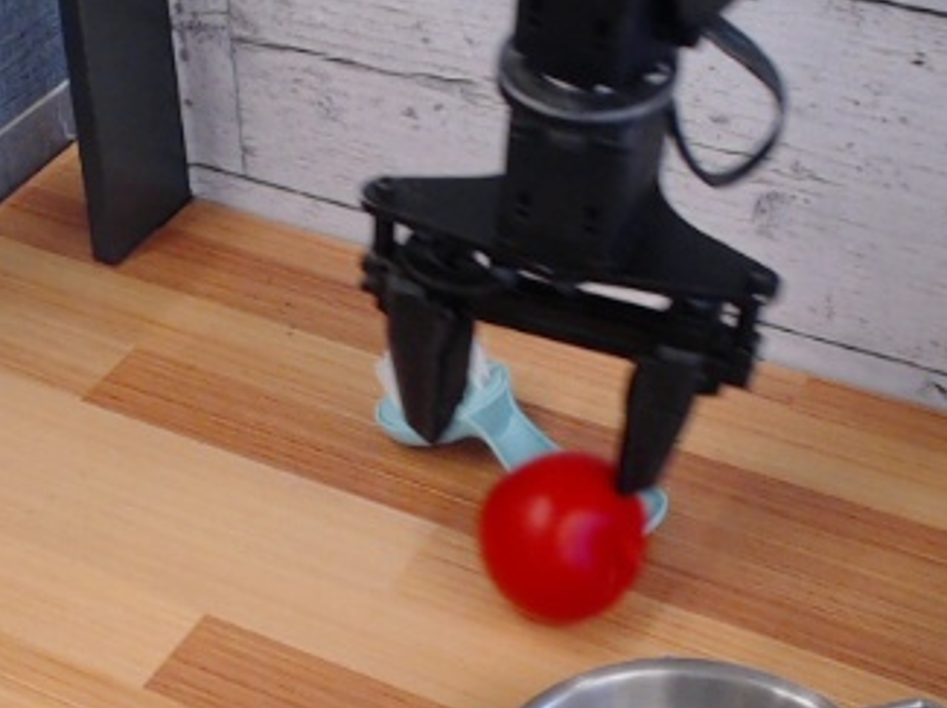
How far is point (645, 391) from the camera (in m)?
0.419
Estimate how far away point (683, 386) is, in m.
0.414
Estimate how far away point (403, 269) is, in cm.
42.7
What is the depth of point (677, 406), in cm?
41.9
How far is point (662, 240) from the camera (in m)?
0.415
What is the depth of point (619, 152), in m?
0.381
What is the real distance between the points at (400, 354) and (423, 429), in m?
0.025
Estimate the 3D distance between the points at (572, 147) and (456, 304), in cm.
6.1
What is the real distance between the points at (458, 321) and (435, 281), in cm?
2.0
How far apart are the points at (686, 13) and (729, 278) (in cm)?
6.8
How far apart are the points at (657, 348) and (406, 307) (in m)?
0.061
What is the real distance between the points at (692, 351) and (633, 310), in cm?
2.2
